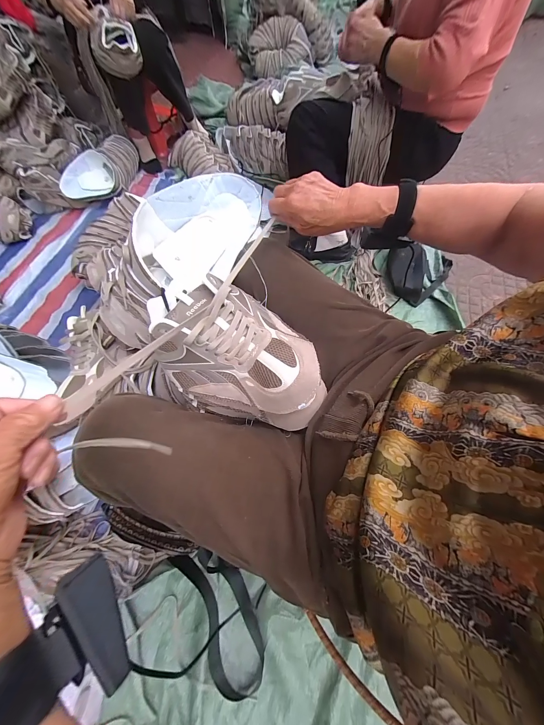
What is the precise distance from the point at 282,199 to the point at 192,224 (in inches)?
7.13

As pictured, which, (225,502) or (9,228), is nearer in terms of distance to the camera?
(225,502)

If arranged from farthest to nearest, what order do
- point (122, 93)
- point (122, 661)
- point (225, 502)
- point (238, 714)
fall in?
1. point (122, 93)
2. point (238, 714)
3. point (225, 502)
4. point (122, 661)

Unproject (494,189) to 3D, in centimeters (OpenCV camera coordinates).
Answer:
(26.7, -20.8, 31.8)

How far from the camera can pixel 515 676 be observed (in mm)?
123

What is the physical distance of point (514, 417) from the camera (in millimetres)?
175

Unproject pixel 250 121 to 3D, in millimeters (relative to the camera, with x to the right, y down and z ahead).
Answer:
(-100, -1108, 1220)

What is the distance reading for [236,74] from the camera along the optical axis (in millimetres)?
2022

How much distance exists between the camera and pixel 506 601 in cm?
13.8

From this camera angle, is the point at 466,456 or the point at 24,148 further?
the point at 24,148

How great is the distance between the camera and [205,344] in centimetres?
33.1

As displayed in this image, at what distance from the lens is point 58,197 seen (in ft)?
3.821

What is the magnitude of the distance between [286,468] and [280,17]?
2499 millimetres

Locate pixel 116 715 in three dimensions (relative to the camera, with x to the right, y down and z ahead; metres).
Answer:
(-0.293, 0.665, 0.500)

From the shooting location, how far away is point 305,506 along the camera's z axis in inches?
11.93

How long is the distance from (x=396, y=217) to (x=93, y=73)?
4.994 feet

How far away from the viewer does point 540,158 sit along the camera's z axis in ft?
4.326

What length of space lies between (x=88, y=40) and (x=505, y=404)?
5.556ft

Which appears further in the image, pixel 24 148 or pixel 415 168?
pixel 24 148

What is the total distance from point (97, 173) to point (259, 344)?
1.385m

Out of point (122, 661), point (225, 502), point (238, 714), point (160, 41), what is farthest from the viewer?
point (160, 41)

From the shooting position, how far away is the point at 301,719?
49.9cm

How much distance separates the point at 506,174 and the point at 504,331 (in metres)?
1.720
